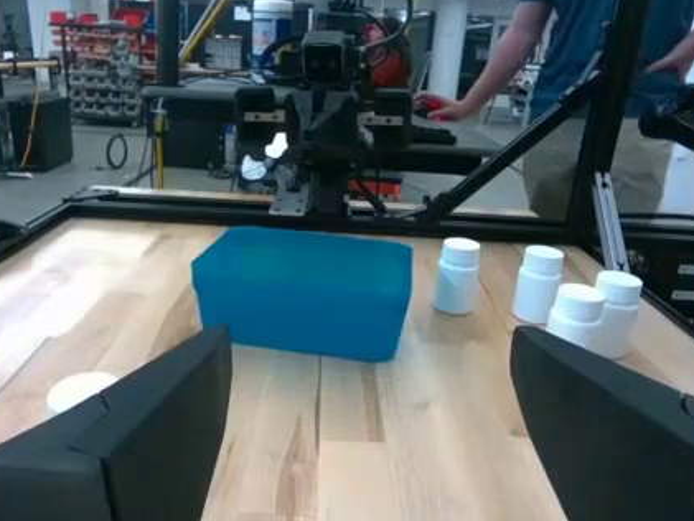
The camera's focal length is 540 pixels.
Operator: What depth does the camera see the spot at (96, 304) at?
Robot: About 53 cm
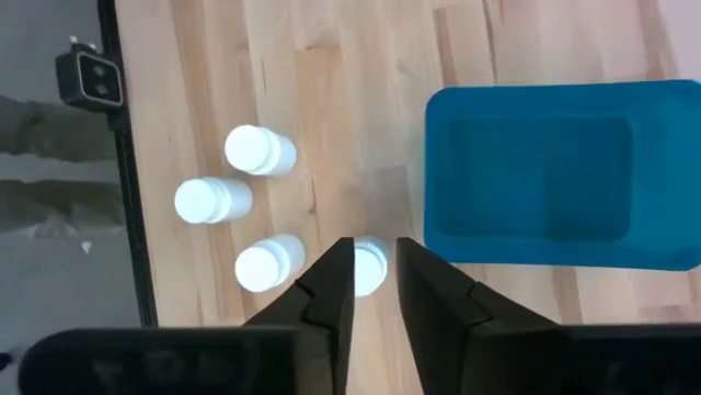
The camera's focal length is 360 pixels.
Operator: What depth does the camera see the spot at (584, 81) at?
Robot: About 30 cm
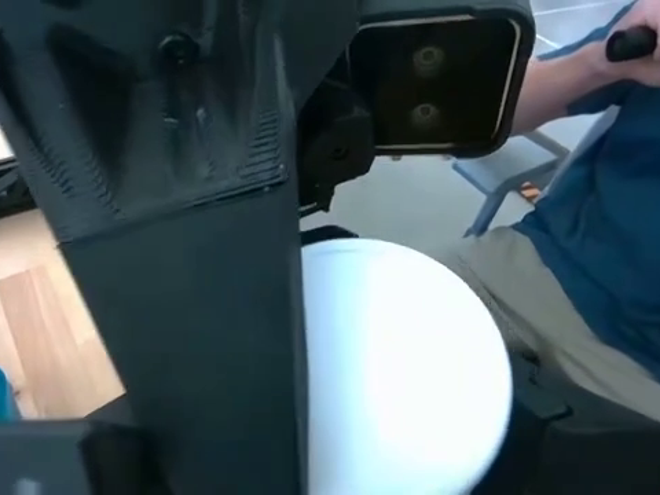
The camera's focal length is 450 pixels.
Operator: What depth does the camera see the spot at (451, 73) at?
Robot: About 13 cm
